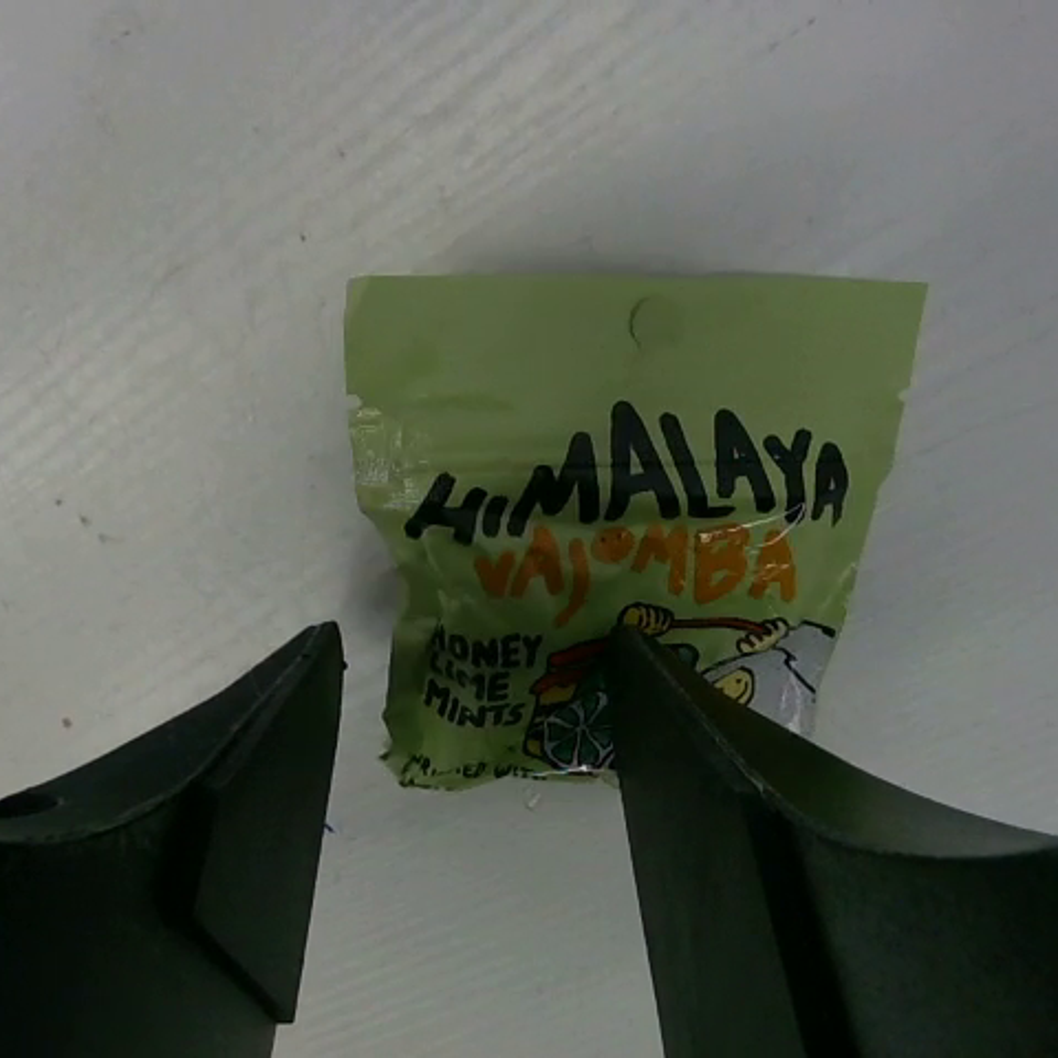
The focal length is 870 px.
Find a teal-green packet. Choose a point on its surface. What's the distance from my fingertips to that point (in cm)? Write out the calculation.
Where the fingertips would meet: at (472, 647), depth: about 14.9 cm
Teal-green packet: at (591, 452), depth: about 12.1 cm
Forward = object depth - fingertip depth = 12.1 - 14.9 = -2.8 cm
Right of the fingertips: about 1.7 cm
Down from the fingertips: about -3.0 cm
Distance = sqrt(forward^2 + right^2 + down^2) = sqrt((-2.8)^2 + 1.7^2 + (-3.0)^2) = 4.4 cm
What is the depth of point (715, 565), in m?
0.13
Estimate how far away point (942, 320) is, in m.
0.13
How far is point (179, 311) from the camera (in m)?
0.14
